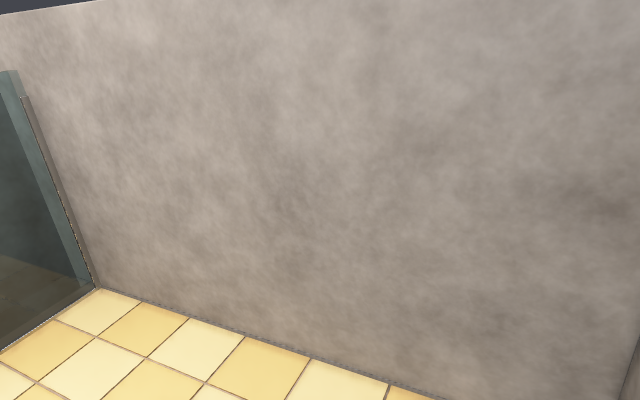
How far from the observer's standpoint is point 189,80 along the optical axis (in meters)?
1.22

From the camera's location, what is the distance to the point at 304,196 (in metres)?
1.21

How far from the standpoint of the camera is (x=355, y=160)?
1.08 m

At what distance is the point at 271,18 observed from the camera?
1.01 m

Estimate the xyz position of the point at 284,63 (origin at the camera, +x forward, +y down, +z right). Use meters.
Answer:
(1.051, -0.360, -0.094)

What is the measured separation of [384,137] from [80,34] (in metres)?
1.11

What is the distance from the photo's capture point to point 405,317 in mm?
1225

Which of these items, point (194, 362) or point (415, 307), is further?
point (194, 362)

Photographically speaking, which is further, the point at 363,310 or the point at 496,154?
the point at 363,310

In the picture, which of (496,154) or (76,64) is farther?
(76,64)

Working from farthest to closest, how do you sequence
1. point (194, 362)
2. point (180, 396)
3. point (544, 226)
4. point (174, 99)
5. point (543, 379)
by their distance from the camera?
point (194, 362) > point (180, 396) > point (174, 99) > point (543, 379) > point (544, 226)

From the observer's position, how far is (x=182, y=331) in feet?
5.57

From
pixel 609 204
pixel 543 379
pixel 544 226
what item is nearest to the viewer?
pixel 609 204

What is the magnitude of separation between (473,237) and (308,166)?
1.594 feet

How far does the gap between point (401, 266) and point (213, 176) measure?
682 millimetres

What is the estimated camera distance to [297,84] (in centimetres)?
106.0

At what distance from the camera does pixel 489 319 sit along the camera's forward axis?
1.09m

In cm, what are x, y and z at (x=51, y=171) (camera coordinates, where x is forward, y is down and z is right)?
(175.3, -12.5, -118.0)

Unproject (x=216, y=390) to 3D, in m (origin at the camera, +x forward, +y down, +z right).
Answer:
(1.411, 0.674, -0.366)

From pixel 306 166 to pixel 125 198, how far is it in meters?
0.90

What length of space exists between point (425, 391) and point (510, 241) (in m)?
0.64

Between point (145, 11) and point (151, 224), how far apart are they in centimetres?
80.8

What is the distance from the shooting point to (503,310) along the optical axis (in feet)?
3.49
